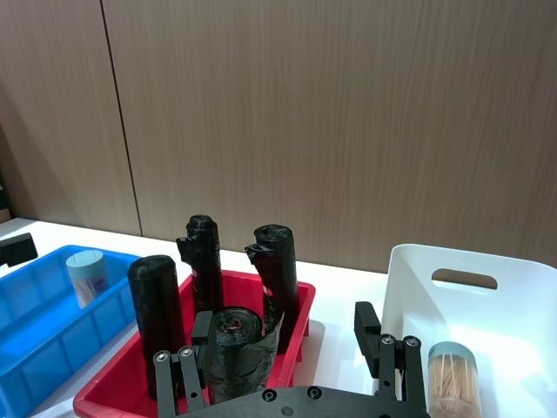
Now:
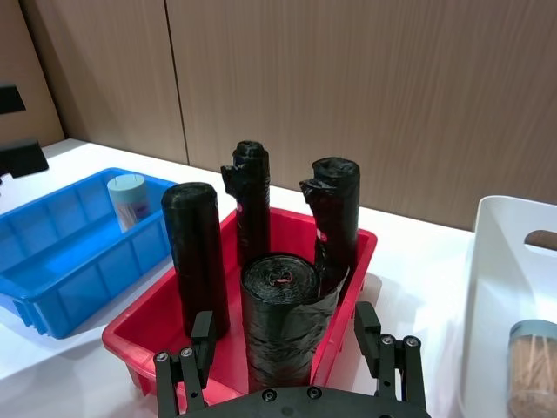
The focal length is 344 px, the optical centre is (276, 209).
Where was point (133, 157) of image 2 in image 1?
[85, 232]
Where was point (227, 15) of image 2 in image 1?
[174, 106]
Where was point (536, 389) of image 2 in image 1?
[447, 397]
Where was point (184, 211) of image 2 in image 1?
[147, 280]
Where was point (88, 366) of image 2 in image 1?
out of view
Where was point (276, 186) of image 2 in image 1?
[225, 250]
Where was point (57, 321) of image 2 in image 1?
[18, 402]
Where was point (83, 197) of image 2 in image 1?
[39, 276]
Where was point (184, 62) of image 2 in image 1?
[135, 145]
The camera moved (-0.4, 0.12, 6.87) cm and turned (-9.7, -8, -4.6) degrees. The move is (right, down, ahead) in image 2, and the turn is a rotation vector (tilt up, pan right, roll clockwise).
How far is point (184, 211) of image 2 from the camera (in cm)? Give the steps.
In image 1: (147, 280)
Lens distortion: small
Corrected for the turn = (147, 280) rotated by (9.7, 8, 4.6) degrees = (199, 211)
Shift in x = 199 - 184 = 15 px
Pixels from centre = 199 - 276 = -77 px
Depth = (focal length * move right - pixels from centre * move ahead) / shift = (344 * (-0.4) - (-77) * 6.87) / 15 = (-137.6 - (-528.99)) / 15 = 391.39 / 15 = 26.1 cm
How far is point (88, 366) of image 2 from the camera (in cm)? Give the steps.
In image 1: out of view, so can't triangulate
Depth by eye ≈ 32.4 cm
